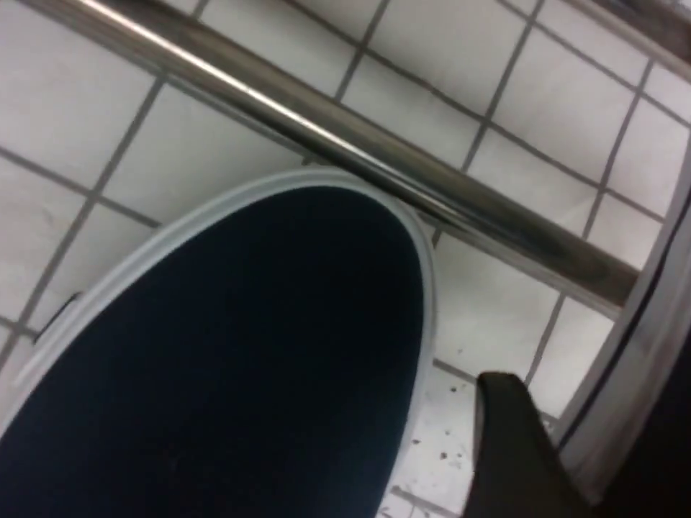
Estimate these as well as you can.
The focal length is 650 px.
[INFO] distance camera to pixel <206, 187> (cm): 19.0
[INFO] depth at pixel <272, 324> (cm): 17.4
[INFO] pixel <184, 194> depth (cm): 18.8
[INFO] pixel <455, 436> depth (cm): 19.9
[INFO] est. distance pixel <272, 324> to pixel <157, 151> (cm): 6.1
